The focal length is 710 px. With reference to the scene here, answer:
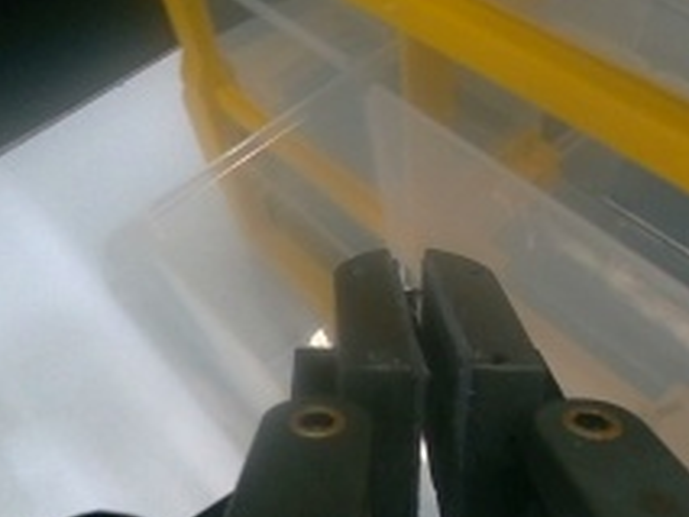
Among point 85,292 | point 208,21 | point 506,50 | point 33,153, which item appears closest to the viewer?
point 506,50

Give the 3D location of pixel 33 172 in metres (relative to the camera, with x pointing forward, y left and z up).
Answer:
(0.462, 0.204, 0.056)

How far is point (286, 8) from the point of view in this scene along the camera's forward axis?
202 mm

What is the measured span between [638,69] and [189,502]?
0.266 meters

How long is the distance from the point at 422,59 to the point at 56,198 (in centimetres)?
33.2

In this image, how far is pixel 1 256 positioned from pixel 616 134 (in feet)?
1.260

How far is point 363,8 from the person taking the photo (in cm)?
18.0

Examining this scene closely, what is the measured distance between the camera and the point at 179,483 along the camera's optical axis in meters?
0.323

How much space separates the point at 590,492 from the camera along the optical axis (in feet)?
0.195

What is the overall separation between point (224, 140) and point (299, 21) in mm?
132

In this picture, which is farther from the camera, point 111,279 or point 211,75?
point 111,279

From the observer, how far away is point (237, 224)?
0.385 metres

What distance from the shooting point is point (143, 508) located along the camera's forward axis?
31.8 cm

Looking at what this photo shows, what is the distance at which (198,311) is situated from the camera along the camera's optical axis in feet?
1.248

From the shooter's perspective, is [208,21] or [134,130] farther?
[134,130]

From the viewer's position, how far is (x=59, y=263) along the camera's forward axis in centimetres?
41.2

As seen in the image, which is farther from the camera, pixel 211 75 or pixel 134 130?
pixel 134 130

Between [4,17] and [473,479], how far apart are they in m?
0.480

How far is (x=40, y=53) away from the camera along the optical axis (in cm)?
48.1

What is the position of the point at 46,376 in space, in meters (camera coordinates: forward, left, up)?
(0.366, 0.156, -0.062)

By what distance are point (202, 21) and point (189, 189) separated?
6.28 inches

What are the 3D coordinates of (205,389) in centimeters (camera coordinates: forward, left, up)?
(35.1, 7.0, -6.6)

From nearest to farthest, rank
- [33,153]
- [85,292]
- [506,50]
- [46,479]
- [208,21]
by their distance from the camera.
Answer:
[506,50] < [208,21] < [46,479] < [85,292] < [33,153]
